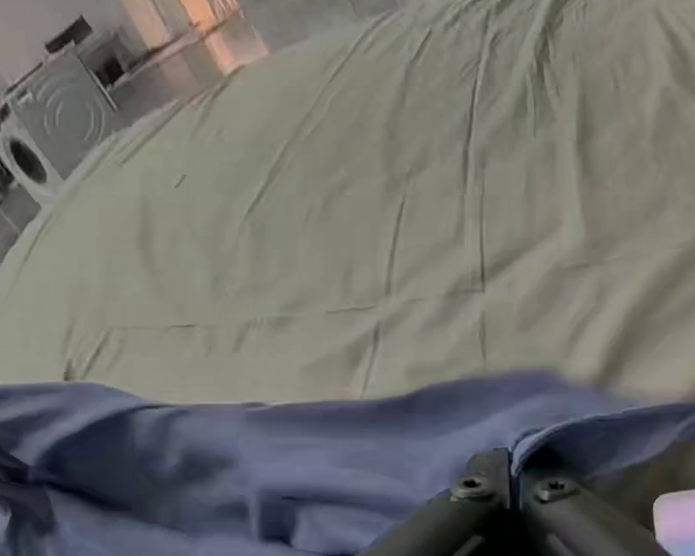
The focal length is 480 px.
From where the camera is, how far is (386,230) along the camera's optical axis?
407mm

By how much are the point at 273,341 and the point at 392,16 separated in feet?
2.398

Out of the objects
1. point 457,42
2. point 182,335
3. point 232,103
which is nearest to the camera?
point 182,335

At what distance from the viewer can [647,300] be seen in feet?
0.799

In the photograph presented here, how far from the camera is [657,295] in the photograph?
0.242m

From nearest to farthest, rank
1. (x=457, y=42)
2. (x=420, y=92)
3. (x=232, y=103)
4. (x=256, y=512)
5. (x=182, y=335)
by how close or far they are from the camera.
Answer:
(x=256, y=512), (x=182, y=335), (x=420, y=92), (x=457, y=42), (x=232, y=103)

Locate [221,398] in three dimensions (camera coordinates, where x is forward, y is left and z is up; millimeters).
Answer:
(380, 104, -94)

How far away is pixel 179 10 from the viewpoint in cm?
661.7

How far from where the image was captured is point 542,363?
0.847 ft

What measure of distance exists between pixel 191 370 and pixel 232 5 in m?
6.781

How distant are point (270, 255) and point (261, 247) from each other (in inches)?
0.90

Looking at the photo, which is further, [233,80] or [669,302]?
[233,80]

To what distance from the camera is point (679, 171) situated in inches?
11.27

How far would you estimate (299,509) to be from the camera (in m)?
0.254

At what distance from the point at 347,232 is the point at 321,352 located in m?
0.122

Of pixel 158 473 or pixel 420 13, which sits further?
pixel 420 13

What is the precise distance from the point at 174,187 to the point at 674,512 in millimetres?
743

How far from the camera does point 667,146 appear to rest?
307 millimetres

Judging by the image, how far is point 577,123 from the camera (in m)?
0.376

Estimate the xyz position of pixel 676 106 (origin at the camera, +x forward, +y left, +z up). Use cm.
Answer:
(32.9, -27.5, 15.1)

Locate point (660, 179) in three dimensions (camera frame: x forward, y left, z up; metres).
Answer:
(0.292, -0.223, 0.072)

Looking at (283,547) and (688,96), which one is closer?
(283,547)

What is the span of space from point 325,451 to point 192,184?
1.766 feet
